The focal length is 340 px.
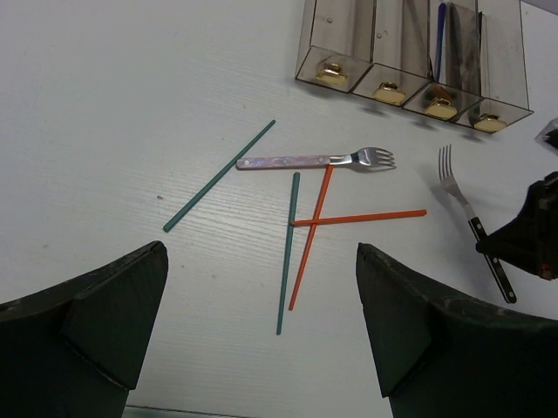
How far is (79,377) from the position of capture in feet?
0.274

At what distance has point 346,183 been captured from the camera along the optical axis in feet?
1.421

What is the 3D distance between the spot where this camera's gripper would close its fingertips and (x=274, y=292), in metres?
0.242

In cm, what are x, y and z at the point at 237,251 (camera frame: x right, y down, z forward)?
(-3.9, 4.3, 38.2)

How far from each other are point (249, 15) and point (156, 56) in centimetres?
14.1

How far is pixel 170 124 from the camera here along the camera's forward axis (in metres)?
0.398

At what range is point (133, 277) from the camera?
0.114m

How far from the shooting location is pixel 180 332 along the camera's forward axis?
0.350 m

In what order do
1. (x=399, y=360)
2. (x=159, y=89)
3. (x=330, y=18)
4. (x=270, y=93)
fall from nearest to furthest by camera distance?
(x=399, y=360) < (x=159, y=89) < (x=270, y=93) < (x=330, y=18)

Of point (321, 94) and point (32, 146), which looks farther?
point (321, 94)

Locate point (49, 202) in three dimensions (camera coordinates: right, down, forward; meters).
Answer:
(-0.230, -0.010, 0.349)

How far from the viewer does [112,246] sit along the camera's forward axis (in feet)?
1.159

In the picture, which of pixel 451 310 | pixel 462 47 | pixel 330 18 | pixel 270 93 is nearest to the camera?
pixel 451 310

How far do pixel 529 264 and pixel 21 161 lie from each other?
21.77 inches

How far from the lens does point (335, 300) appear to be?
0.395m

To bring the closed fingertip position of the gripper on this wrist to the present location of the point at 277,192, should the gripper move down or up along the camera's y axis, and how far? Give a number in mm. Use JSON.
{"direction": "up", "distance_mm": 40}

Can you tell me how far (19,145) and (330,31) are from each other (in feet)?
1.360

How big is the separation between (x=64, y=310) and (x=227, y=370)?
1.012 ft

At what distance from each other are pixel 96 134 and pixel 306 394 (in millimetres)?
364

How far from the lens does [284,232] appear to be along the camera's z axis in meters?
0.399

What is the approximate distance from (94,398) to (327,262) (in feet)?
1.090

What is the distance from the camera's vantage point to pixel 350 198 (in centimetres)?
42.9

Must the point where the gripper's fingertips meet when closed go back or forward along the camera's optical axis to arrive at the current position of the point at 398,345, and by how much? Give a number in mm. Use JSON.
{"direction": "back", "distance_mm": 51}

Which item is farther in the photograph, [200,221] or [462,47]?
[462,47]

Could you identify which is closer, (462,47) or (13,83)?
(13,83)

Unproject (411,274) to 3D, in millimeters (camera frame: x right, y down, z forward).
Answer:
(43, 19, 104)

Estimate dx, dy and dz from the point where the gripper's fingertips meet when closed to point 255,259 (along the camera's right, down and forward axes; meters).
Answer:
(-0.013, 0.036, 0.235)
